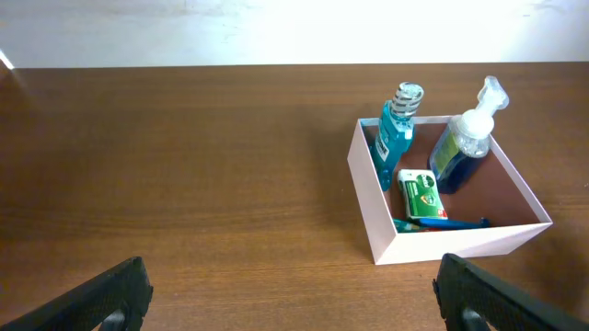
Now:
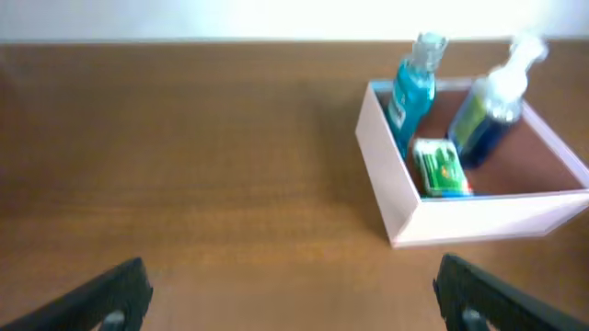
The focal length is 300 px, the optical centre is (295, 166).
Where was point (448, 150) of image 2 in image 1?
[428, 177]
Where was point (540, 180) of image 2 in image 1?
[505, 207]
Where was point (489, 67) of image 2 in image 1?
[471, 92]
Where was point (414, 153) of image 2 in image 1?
[398, 178]
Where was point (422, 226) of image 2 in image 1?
[400, 252]
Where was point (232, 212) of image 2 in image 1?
[237, 234]
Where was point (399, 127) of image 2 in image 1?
[384, 160]
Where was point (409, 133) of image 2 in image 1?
[393, 165]
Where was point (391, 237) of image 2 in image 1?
[375, 259]
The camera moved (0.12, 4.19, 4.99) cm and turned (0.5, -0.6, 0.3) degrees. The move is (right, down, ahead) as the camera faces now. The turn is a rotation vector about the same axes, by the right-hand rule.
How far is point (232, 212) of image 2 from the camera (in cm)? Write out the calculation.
In image 1: (237, 234)
Lens distortion: small
Corrected for the turn = (237, 234) rotated by (-0.5, 0.6, -0.3) degrees = (241, 237)
Shift in y = 237 - 212 = 25 px
Pixels from centre = 237 - 166 = 71 px
Depth = (focal length * move down - pixels from centre * move ahead) / shift = (300 * 4.19 - 71 * 4.99) / 25 = (1257 - 354.29) / 25 = 902.71 / 25 = 36.1 cm
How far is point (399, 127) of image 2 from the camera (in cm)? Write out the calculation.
In image 1: (384, 160)
Lens distortion: small
Corrected for the turn = (384, 160) rotated by (-0.5, 0.6, -0.3) degrees = (387, 162)
Shift in y = 162 - 127 = 35 px
Pixels from centre = 162 - 166 = -4 px
Depth = (focal length * move down - pixels from centre * move ahead) / shift = (300 * 4.19 - (-4) * 4.99) / 35 = (1257 - (-19.96)) / 35 = 1276.96 / 35 = 36.5 cm
